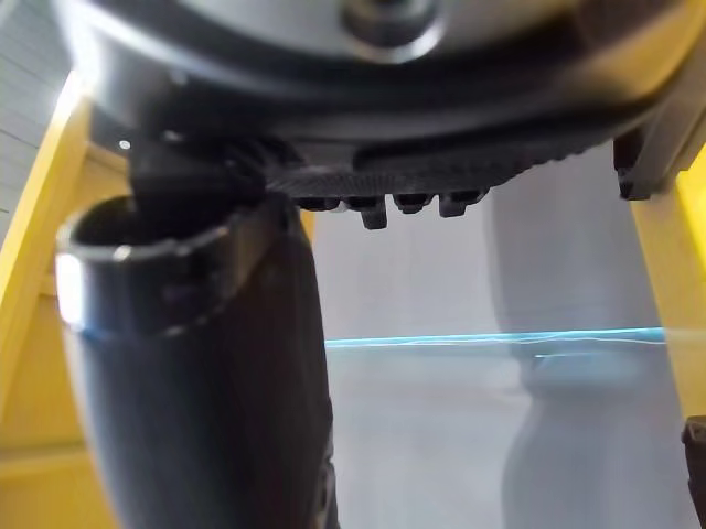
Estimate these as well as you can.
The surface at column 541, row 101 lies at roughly 0.061 m from the camera.
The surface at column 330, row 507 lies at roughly 0.111 m from the camera.
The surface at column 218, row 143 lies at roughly 0.067 m from the camera.
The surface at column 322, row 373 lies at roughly 0.112 m from the camera.
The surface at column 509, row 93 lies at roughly 0.063 m from the camera.
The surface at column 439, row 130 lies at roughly 0.072 m from the camera.
